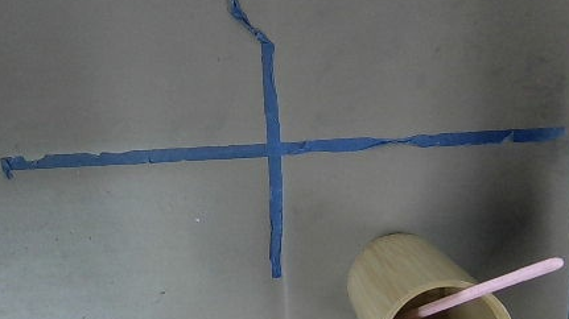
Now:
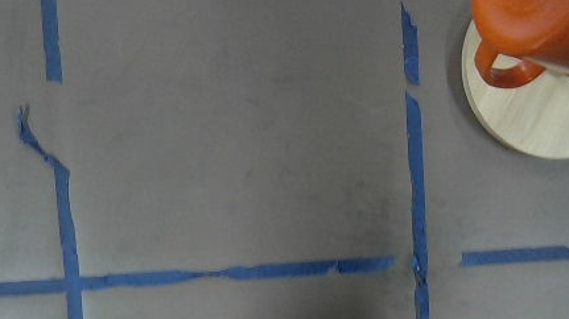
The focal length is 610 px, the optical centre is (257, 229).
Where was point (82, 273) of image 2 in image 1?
[283, 139]
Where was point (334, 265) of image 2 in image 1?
[510, 135]
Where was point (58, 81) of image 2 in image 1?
out of view
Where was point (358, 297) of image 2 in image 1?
[528, 164]
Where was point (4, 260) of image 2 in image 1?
[214, 126]
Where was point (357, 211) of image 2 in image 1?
[534, 85]
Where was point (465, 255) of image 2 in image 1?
out of view
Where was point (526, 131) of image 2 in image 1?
out of view
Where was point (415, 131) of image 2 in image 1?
out of view
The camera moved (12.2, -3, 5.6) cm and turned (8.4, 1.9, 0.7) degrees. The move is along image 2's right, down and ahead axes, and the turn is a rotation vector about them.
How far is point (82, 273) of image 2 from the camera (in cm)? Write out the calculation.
Same point in image 1: (283, 139)
Lens distortion: small
With the camera's turn undone = (283, 139) rotated by (-8.4, -1.9, -0.7) degrees = (262, 229)
Parallax in x = 262 - 82 = 180 px
Pixels from centre = 262 - 257 = 5 px
Depth = (focal length * move right - pixels from centre * move ahead) / parallax = (610 * 12.2 - 5 * 5.6) / 180 = (7442 - 28) / 180 = 7414 / 180 = 41.2 cm
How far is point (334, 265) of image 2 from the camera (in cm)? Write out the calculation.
Same point in image 1: (510, 135)
Lens distortion: small
With the camera's turn undone = (510, 135) rotated by (-8.4, -1.9, -0.7) degrees = (483, 223)
Parallax in x = 483 - 334 = 149 px
Pixels from centre = 483 - 257 = 226 px
Depth = (focal length * move right - pixels from centre * move ahead) / parallax = (610 * 12.2 - 226 * 5.6) / 149 = (7442 - 1265.6) / 149 = 6176.4 / 149 = 41.5 cm
